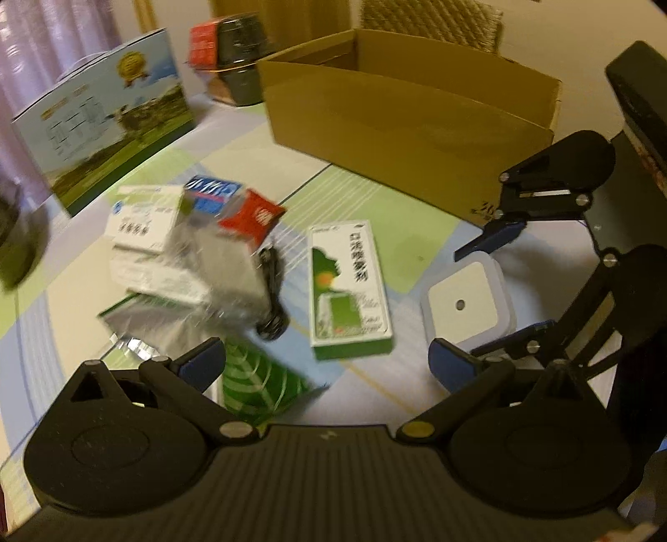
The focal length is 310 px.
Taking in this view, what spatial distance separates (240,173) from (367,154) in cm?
16.4

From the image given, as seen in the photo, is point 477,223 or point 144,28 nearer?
point 477,223

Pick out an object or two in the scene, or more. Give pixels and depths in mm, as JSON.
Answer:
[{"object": "open cardboard box", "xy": [411, 113], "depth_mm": 244}, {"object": "milk carton case", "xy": [104, 129], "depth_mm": 343}]

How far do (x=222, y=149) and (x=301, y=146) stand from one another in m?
0.13

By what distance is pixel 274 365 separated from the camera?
20.1cm

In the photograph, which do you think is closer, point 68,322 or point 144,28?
point 68,322

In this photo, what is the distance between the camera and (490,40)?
53.7 cm

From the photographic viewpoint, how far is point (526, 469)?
4.1 centimetres

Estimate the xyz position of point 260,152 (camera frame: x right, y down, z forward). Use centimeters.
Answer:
(-9.3, -15.4, 40.1)

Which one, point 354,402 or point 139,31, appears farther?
point 139,31

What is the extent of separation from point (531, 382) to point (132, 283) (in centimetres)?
30.0

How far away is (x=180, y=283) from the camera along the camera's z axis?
0.25 meters

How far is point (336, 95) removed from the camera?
0.28 meters

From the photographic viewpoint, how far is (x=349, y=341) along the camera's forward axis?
0.20 metres

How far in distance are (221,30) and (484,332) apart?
551 millimetres

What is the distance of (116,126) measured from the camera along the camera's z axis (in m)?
0.36

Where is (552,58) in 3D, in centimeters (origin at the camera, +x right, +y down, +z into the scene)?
(57.5, -52.9, 50.5)

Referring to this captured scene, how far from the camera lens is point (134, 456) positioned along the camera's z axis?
1.73 inches
